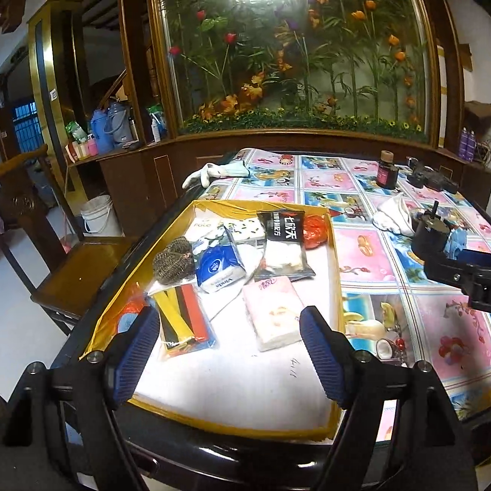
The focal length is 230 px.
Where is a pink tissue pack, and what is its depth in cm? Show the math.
Position in the image: (273, 313)
Edge pixels: (248, 318), (304, 305)
Apparent size = √((304 − 248)² + (318 − 305)²) = 57 px
Physical size ≈ 5.8 cm
Distance from the camera = focal length × physical size / apparent size = 230 × 5.8 / 57 = 23.4 cm
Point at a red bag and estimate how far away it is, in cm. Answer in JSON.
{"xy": [314, 230], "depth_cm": 31.7}
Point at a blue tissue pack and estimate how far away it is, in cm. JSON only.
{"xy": [220, 270], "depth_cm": 26.3}
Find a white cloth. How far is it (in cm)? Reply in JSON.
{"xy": [394, 217], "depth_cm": 32.7}
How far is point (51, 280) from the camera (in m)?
0.774
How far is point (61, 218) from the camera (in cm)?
228.7
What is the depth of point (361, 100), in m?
1.095
